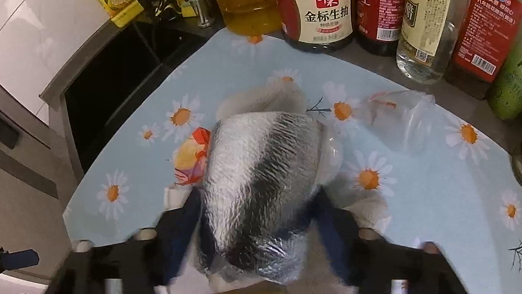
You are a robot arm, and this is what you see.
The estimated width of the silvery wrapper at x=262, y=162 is 4.9 centimetres.
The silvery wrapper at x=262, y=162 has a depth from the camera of 10.0 centimetres.
